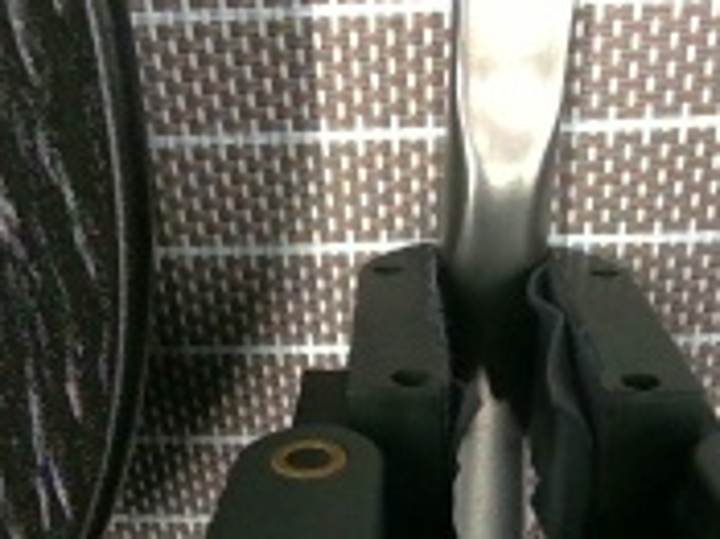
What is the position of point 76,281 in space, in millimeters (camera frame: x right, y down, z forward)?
(-28, 1, 91)

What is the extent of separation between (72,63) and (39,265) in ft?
0.070

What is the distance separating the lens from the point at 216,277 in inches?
4.24

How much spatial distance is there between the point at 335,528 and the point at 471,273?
37 millimetres

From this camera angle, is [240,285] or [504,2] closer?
[504,2]

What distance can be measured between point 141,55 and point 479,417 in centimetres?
5.3

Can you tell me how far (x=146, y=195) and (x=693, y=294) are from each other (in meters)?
0.061

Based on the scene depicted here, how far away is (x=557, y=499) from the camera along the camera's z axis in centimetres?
8.1

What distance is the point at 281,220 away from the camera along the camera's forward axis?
0.103m

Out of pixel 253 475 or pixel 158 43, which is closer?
pixel 253 475

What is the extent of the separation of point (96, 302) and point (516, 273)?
0.043 m

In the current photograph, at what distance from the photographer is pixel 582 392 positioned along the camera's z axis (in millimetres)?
80

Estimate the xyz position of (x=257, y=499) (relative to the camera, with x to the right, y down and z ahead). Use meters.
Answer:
(-0.008, 0.018, 0.068)

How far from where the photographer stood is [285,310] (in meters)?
0.108

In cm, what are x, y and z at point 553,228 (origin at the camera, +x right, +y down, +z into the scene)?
(2.0, -0.4, 9.3)

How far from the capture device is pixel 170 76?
9.9 cm

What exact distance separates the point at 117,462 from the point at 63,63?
0.042m

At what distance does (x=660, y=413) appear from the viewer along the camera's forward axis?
0.240 feet

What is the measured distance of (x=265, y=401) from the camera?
113 mm

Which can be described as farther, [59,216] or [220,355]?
[220,355]

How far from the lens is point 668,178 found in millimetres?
97
